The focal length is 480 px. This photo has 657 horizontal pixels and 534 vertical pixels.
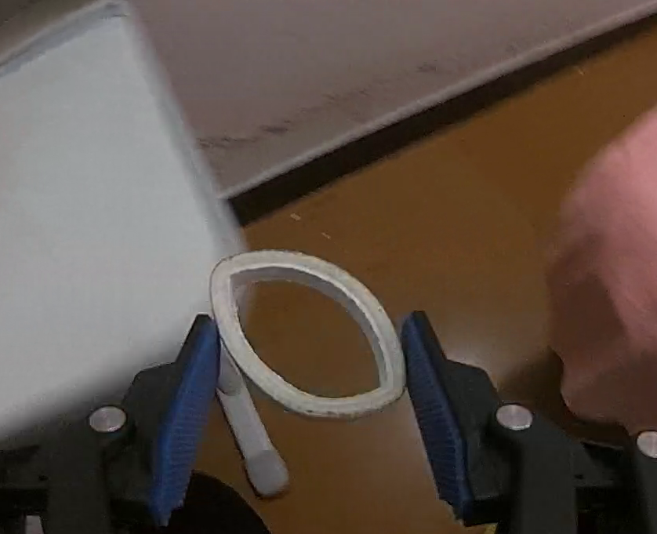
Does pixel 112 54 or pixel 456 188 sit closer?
pixel 112 54

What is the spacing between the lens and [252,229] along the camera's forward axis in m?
1.048

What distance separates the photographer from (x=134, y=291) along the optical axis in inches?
8.21

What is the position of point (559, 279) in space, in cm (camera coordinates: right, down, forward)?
(29.2, 2.2, 56.2)

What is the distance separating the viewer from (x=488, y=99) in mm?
1153

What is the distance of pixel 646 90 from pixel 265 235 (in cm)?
117.7

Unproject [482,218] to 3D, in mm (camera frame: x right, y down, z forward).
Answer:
(326, -98, 981)

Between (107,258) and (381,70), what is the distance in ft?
2.762

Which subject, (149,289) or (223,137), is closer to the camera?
(149,289)

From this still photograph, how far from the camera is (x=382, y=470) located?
745 mm

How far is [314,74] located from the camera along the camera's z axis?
861 mm

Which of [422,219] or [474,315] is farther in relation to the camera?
[422,219]

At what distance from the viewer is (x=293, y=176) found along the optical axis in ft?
3.348

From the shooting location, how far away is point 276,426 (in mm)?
807

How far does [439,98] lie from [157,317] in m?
1.020

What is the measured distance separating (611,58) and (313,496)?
146.9 centimetres

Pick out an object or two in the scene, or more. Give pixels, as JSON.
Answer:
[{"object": "white ring", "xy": [309, 336]}]

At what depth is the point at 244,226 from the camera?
1.054 m
